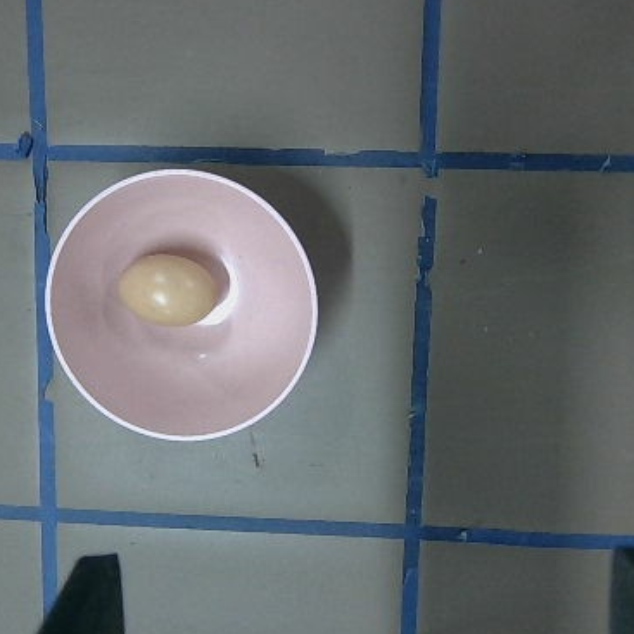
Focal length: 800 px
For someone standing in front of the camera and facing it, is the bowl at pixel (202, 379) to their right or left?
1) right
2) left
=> 1)
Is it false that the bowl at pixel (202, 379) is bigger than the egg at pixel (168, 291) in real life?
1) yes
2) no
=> 2)
